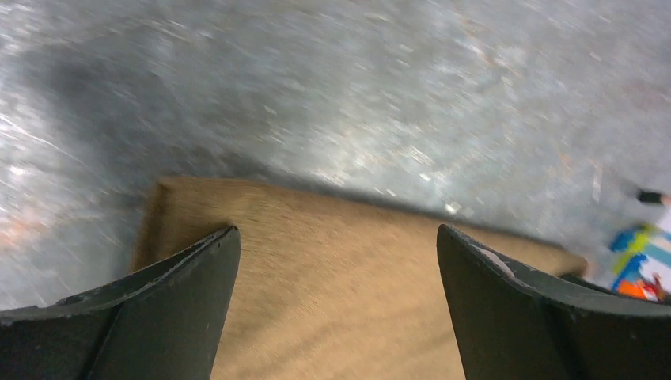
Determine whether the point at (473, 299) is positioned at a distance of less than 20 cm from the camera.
yes

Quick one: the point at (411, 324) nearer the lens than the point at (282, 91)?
no

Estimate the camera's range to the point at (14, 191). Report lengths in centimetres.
roughly 11.3 cm

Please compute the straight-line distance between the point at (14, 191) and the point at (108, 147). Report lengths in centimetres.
roughly 3.2 cm

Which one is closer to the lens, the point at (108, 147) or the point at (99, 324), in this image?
the point at (99, 324)

